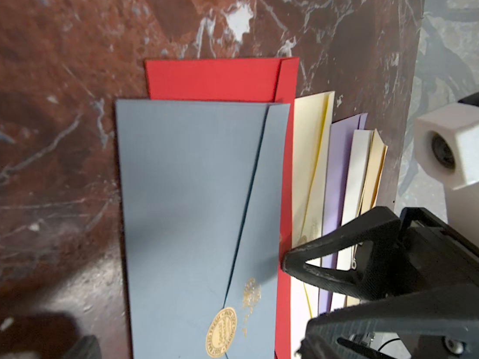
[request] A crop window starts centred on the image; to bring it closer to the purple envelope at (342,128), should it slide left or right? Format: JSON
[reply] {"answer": "right"}
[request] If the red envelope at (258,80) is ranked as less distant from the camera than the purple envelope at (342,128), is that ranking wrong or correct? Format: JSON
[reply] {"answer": "correct"}
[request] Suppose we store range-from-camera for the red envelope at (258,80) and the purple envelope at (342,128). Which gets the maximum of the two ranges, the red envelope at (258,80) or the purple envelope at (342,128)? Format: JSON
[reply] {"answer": "the purple envelope"}
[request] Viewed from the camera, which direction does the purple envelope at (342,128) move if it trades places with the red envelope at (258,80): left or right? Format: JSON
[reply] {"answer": "left"}
